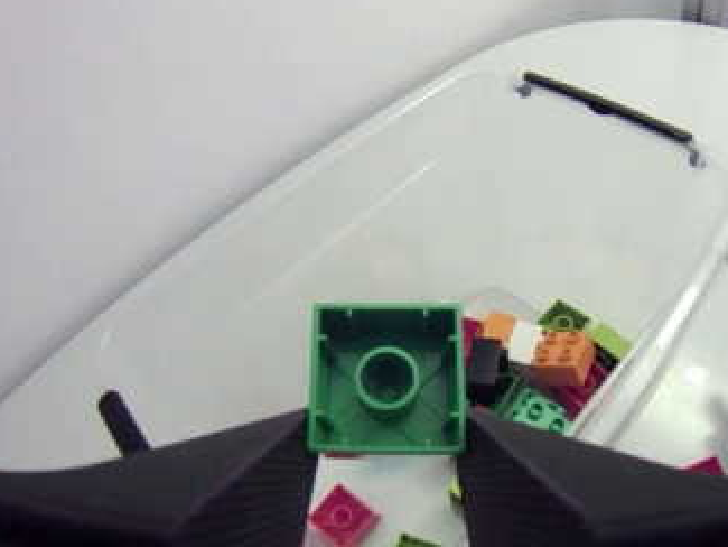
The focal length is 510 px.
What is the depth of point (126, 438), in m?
0.165
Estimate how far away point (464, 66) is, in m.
0.662
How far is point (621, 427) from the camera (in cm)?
15.0
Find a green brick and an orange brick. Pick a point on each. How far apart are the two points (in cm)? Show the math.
Green brick: pixel (388, 371), depth ≈ 11.1 cm
Orange brick: pixel (567, 346), depth ≈ 31.1 cm
Gap in the image plane ≈ 11.9 cm
Depth gap = 31.1 - 11.1 = 20.0 cm
Total distance = √(gap in the image plane² + depth gap²) = √(11.9² + 20.0²) = 23.3 cm
